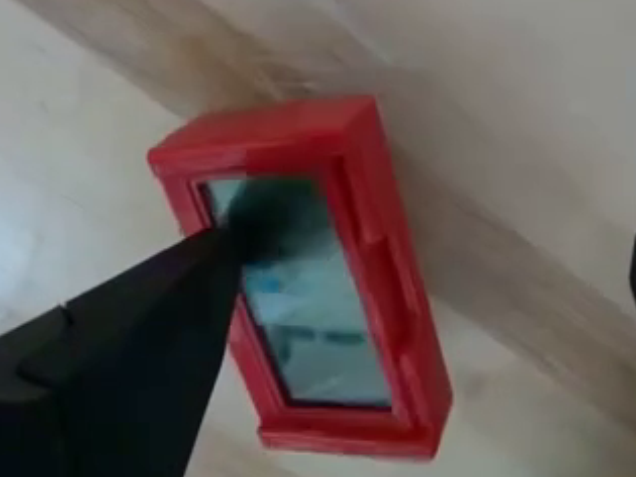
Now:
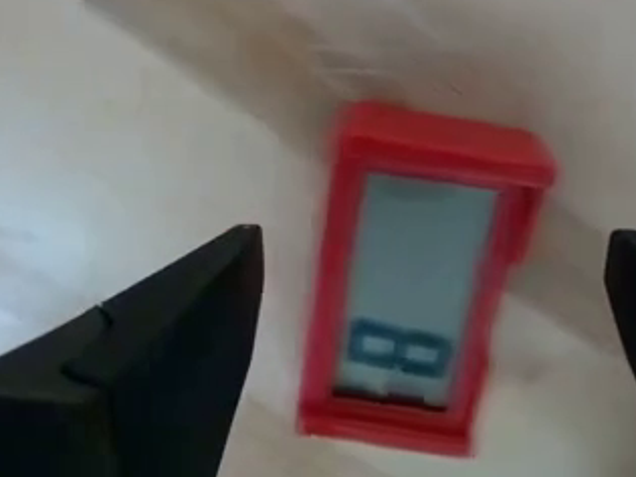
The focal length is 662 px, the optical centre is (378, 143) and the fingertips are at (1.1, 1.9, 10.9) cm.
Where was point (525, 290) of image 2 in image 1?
[453, 299]
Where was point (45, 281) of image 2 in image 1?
out of view
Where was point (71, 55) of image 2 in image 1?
[2, 57]
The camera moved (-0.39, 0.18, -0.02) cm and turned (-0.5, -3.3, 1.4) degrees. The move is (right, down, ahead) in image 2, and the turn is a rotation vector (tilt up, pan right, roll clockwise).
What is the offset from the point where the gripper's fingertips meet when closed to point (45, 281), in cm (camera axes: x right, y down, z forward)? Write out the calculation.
Same point in image 1: out of view, so can't triangulate
Estimated depth ≈ 13.4 cm
Right of the camera = (x - centre x) × depth / focal length = (45 - 378) × 13.4 / 662 = -6.7 cm
Down from the camera = (y - centre y) × depth / focal length = (281 - 143) × 13.4 / 662 = 2.8 cm
From the fingertips = (right, down, depth) - fingertips = (-6.7, 2.8, 13.4) - (1.1, 1.9, 10.9) = (-7.8, 0.9, 2.5) cm
Would the fingertips close on that exact spot? no
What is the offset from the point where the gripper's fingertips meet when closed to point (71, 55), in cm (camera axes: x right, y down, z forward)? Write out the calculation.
Same point in image 1: (2, 57)
Lens distortion: small
With the camera's turn undone = (2, 57) rotated by (0.5, 3.3, -1.4) degrees = (49, 62)
Disparity in x = 49 - 71 = -22 px
Pixels from centre = 49 - 378 = -329 px
Depth = (focal length × move right - pixels from centre × move ahead) / disparity = (662 × (-0.39) - (-329) × (-0.02)) / (-22) = (-258.18 - 6.58) / (-22) = -264.76 / (-22) = 12.0 cm
Right of the camera = (x - centre x) × depth / focal length = (71 - 378) × 12.0 / 662 = -5.6 cm
Down from the camera = (y - centre y) × depth / focal length = (55 - 143) × 12.0 / 662 = -1.6 cm
From the fingertips = (right, down, depth) - fingertips = (-5.6, -1.6, 12.0) - (1.1, 1.9, 10.9) = (-6.7, -3.5, 1.1) cm
Would the fingertips close on that exact spot? no
